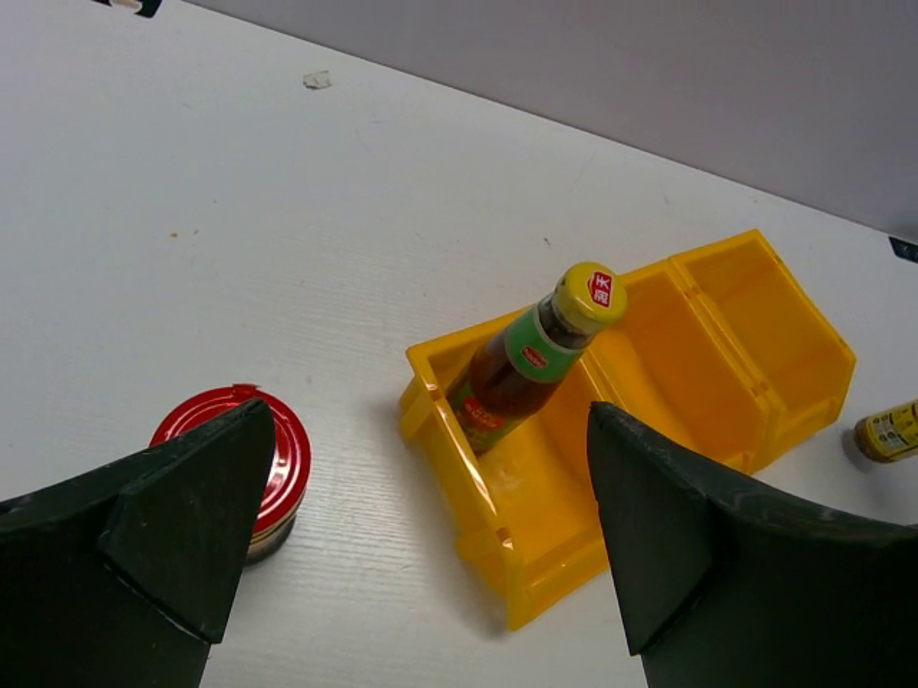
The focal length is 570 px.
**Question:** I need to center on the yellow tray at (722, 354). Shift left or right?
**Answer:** right

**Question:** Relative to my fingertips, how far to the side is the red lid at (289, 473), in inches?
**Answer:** left: 2.5 in

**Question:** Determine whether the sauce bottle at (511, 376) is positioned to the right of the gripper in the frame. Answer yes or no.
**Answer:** yes

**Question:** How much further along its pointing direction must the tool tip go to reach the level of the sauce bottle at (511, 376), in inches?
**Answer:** about 4.0 in

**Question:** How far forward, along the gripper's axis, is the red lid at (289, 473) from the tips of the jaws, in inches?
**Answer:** about 1.1 in

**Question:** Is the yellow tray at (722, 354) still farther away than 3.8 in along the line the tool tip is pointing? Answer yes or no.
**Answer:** yes

